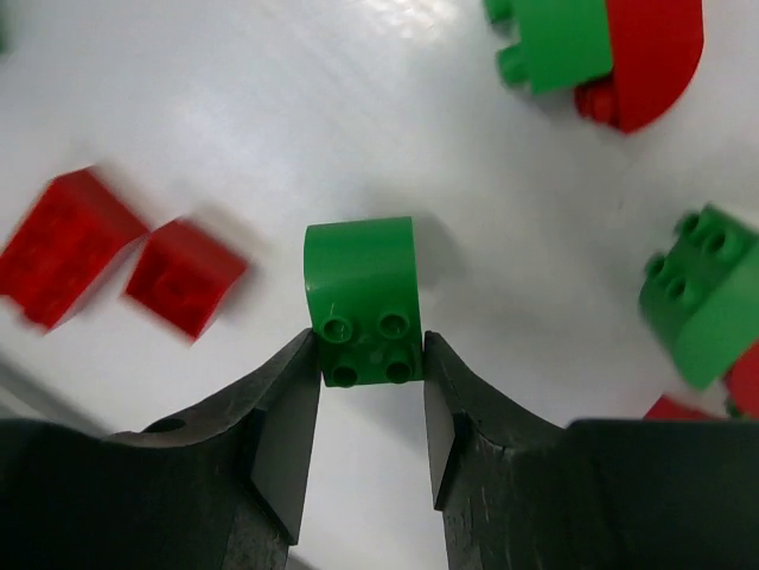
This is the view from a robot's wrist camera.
(1) After a horizontal flip of the image, would the green lego at 359,264 sit on the left side of the red lego at 77,226?
Solution: Yes
(2) Which direction, right or left, should a viewer glance to move from the green lego at 359,264 over to the red lego at 77,226 in this picture?
Solution: Left
